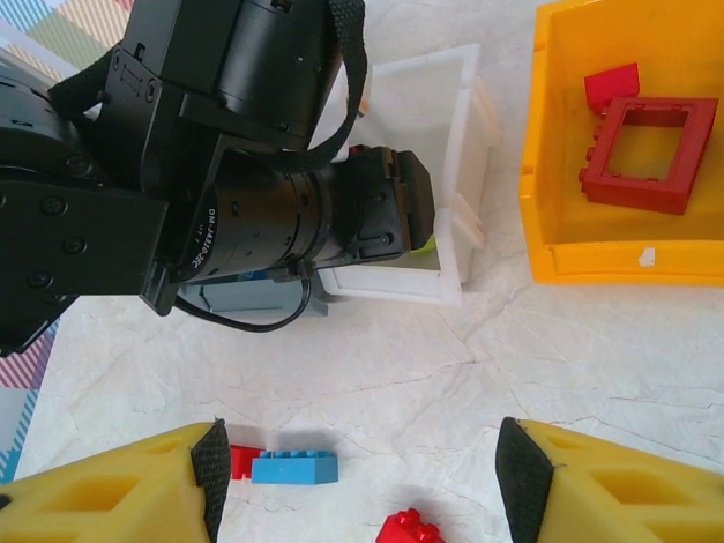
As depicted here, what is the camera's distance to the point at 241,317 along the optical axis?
424 millimetres

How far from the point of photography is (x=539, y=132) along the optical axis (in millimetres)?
277

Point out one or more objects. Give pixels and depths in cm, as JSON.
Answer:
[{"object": "red brick", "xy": [612, 82], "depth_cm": 30.9}, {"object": "orange bin", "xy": [545, 202], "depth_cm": 28.9}, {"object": "blue brick", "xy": [293, 467], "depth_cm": 34.6}]

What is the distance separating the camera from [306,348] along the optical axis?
413 millimetres

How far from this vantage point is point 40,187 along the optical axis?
11.4cm

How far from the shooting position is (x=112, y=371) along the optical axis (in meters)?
0.555

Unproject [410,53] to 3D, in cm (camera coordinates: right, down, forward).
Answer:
(4.9, -22.0, 45.9)

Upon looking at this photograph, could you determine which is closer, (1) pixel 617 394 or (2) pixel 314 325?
(1) pixel 617 394

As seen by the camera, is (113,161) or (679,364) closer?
(113,161)

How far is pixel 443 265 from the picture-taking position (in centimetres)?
31.3

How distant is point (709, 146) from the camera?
292 millimetres

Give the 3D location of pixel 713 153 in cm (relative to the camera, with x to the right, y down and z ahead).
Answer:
(22.4, -7.5, 29.0)

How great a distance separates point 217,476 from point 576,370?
0.884 ft

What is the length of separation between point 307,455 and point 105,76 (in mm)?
294

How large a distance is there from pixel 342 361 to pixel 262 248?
0.219 meters

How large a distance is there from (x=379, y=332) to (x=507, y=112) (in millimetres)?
213

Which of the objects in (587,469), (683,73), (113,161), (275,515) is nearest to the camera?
(587,469)

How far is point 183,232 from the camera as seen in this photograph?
160 millimetres
